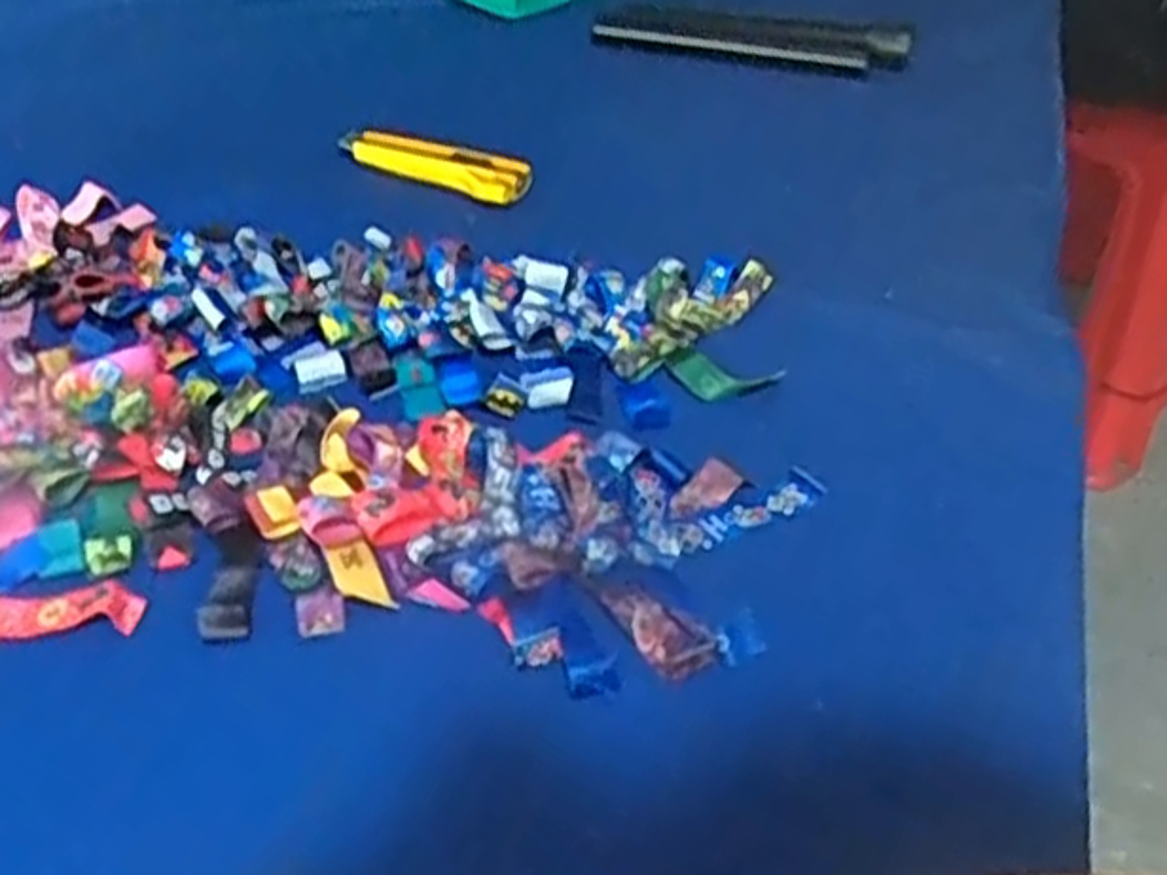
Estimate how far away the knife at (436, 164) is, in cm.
81.1
